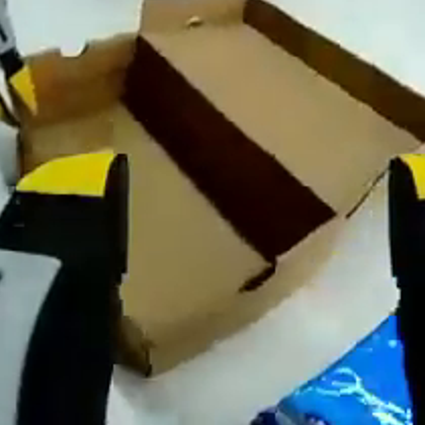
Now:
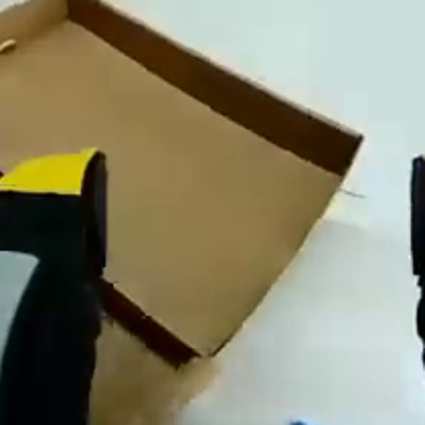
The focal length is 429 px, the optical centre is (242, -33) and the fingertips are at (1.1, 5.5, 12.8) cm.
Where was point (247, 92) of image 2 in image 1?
[375, 77]
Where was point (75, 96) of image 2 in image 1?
[251, 62]
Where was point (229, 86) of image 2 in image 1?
[363, 72]
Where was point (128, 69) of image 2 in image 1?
[288, 60]
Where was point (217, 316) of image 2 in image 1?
[347, 189]
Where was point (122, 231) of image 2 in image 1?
[285, 138]
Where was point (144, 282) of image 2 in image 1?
[298, 167]
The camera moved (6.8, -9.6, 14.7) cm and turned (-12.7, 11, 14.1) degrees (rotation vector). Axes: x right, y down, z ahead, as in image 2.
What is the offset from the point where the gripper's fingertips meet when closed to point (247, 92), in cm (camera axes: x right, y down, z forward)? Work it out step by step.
Match in image 1: (375, 77)
Lens distortion: noticeable, but triangulation still works here
Without the rotation = (375, 77) rotated by (12.7, -11, -14.1) degrees = (297, -46)
Shift in y = -46 - 92 = -138 px
Pixels from centre = -46 - (-33) = -13 px
Depth = (focal length * move down - pixels from centre * move ahead) / shift = (429 * (-9.6) - (-13) * 14.7) / (-138) = (-4118.4 - (-191.1)) / (-138) = -3927.3 / (-138) = 28.5 cm
Right of the camera: about 0.4 cm
Down from the camera: about 8.6 cm
From the fingertips = (right, down, depth) - fingertips = (0.4, 8.6, 28.5) - (1.1, 5.5, 12.8) = (-0.7, 3.1, 15.7) cm
Between the fingers? no
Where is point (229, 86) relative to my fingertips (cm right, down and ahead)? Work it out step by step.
Match in image 1: (363, 72)
Lens distortion: small
Without the rotation = (363, 72) rotated by (12.7, -11, -14.1) degrees = (286, -47)
Shift in y = -47 - 86 = -133 px
Pixels from centre = -47 - (-33) = -14 px
Depth = (focal length * move down - pixels from centre * move ahead) / shift = (429 * (-9.6) - (-14) * 14.7) / (-133) = (-4118.4 - (-205.8)) / (-133) = -3912.6 / (-133) = 29.4 cm
Right of the camera: about -0.9 cm
Down from the camera: about 8.4 cm
From the fingertips = (right, down, depth) - fingertips = (-0.9, 8.4, 29.4) - (1.1, 5.5, 12.8) = (-2.0, 2.9, 16.6) cm
Between the fingers? no
